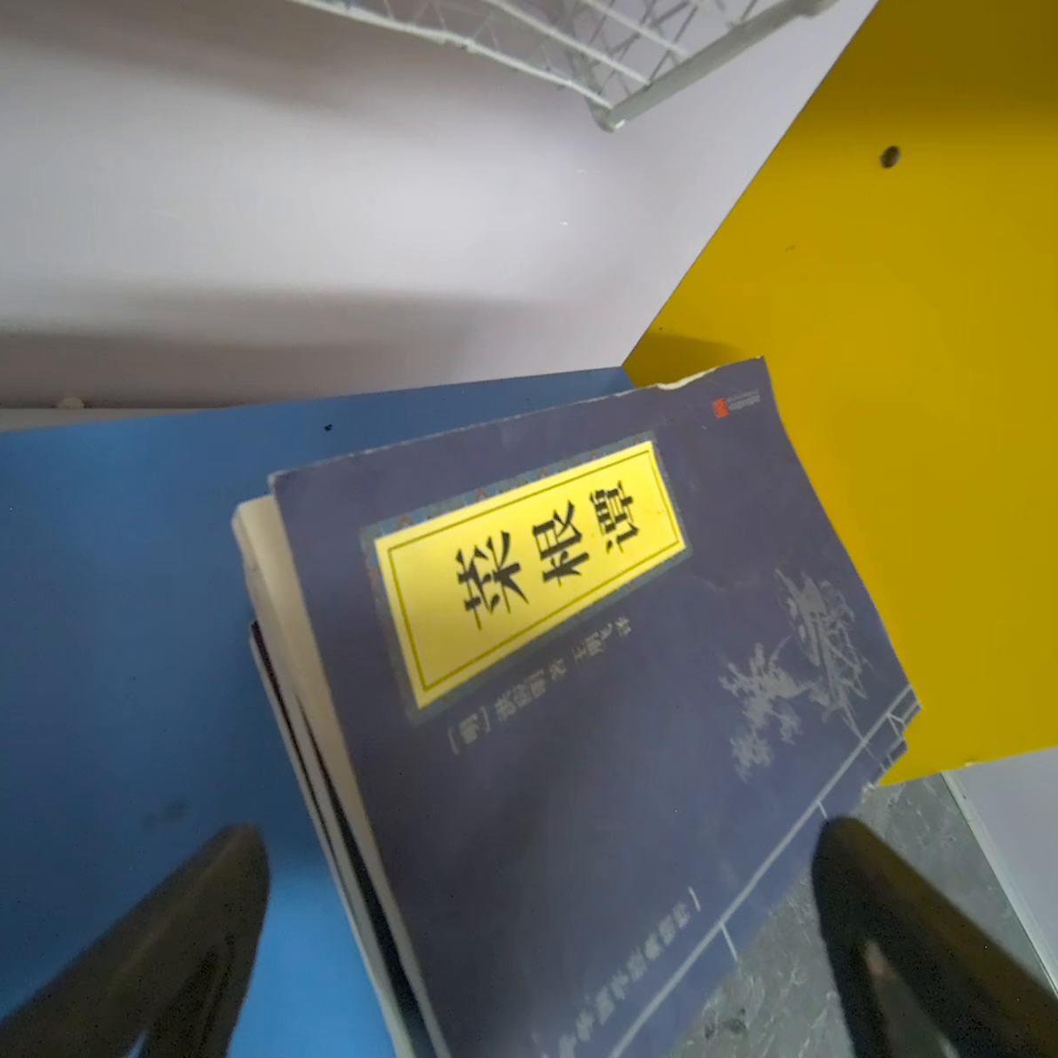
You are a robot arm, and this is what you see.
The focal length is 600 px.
How wide do my fingers need to spread to hold the pale-yellow label?

My estimate is 30 mm.

